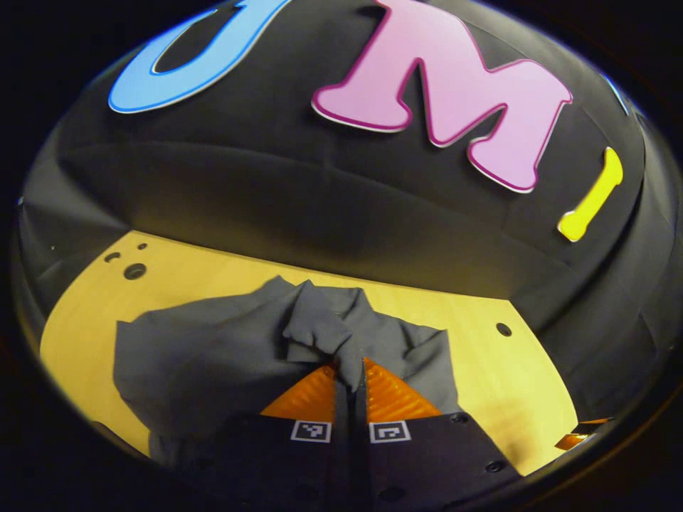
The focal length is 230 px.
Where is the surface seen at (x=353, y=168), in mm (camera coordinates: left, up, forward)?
(-14, 127, 271)

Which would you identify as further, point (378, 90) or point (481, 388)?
point (481, 388)

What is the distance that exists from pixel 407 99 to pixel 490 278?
0.440m

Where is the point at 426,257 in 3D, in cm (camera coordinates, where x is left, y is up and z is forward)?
(-15.1, -0.3, 38.5)

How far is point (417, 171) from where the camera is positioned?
10.58 inches

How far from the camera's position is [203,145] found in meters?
0.233

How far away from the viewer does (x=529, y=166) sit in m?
0.235

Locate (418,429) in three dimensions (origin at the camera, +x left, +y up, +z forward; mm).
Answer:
(-27, -72, 57)

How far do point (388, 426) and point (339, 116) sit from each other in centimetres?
30.2

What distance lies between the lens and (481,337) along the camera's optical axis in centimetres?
38.4

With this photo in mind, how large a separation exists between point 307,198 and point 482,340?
17.69 inches

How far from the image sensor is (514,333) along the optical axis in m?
0.405

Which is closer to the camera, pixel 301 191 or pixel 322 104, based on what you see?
pixel 322 104

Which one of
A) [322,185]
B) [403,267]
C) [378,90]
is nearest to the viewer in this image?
[378,90]

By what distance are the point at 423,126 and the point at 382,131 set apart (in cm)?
5.3

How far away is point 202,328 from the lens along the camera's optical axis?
0.239m

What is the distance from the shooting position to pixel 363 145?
24.7 cm

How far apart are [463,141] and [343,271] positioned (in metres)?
0.317

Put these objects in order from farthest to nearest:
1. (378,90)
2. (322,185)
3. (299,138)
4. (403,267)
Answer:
(403,267) > (322,185) > (299,138) > (378,90)

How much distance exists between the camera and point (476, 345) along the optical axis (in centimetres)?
36.2

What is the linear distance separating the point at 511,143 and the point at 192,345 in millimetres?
516

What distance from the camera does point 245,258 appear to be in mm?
441
